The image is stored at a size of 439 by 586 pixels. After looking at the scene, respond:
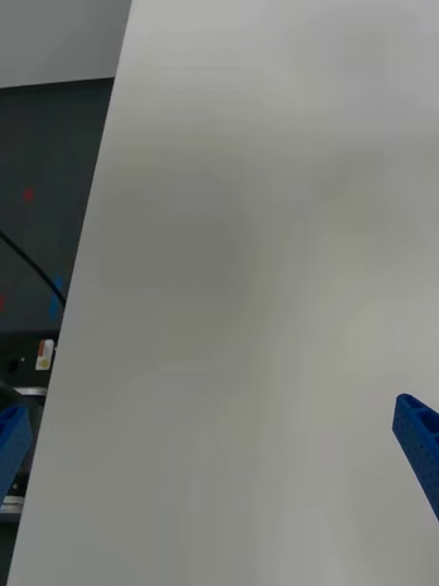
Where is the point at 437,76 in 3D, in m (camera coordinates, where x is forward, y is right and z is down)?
(0.604, 0.271, -0.270)

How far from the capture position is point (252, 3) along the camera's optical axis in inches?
28.68

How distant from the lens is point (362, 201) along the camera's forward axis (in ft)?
1.624

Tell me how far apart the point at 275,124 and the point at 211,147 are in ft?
0.271

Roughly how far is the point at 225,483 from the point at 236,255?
200 millimetres

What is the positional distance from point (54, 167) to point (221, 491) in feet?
5.324

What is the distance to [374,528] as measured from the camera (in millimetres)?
337

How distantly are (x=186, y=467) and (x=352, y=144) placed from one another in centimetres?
38.3

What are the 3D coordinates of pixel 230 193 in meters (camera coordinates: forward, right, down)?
(0.506, 0.011, -0.102)

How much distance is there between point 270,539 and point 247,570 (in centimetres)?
2.3

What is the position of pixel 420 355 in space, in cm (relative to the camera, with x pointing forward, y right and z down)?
(40.3, 16.2, 5.0)

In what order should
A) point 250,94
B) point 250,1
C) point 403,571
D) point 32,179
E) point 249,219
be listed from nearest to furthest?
point 403,571, point 249,219, point 250,94, point 250,1, point 32,179

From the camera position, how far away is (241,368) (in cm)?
40.0

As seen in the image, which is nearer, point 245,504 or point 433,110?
point 245,504

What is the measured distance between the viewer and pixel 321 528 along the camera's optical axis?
1.105 feet

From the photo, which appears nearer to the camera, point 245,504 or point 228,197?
point 245,504

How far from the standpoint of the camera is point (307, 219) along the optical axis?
0.485m

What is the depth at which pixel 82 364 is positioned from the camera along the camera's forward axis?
1.327 ft

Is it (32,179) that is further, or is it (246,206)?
(32,179)

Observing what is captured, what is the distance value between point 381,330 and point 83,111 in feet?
5.912

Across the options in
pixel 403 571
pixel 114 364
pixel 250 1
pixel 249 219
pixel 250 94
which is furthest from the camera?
pixel 250 1

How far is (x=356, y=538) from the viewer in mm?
334

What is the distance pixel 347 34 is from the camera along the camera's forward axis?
667mm
